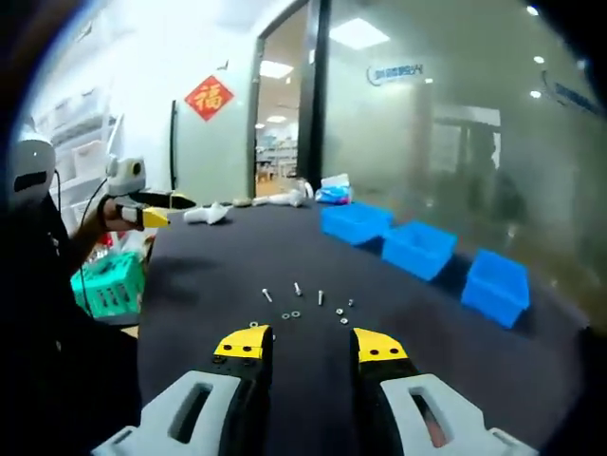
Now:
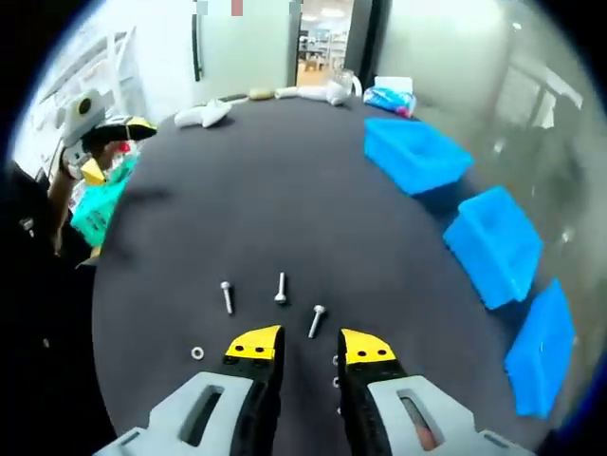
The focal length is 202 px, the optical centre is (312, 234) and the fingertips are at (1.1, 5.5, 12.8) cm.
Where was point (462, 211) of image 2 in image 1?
[387, 237]
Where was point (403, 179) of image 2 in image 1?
[351, 237]
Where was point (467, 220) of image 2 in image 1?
[394, 242]
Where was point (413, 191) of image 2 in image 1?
[358, 242]
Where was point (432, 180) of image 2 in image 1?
[369, 233]
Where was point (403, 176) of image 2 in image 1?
[350, 236]
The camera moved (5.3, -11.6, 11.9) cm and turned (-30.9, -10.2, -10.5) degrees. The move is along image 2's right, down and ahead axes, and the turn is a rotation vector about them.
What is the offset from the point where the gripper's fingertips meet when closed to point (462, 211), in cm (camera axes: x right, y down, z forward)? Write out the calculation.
In image 1: (387, 237)
Lens distortion: too large to triangulate
Depth ≈ 16.2 cm
Right of the camera ≈ 15.1 cm
Down from the camera ≈ -2.4 cm
Offset = (right, down, depth) − fingertips = (15.1, -2.4, 16.2) − (1.1, 5.5, 12.8) = (14.0, -7.9, 3.4) cm
Would closing now pinch that exact spot? no
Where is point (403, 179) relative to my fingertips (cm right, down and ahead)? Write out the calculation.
In image 1: (351, 237)
Lens distortion: too large to triangulate
Depth ≈ 23.3 cm
Right of the camera ≈ 11.6 cm
Down from the camera ≈ -7.1 cm
Offset = (right, down, depth) − fingertips = (11.6, -7.1, 23.3) − (1.1, 5.5, 12.8) = (10.5, -12.6, 10.5) cm
Would closing now pinch that exact spot? no
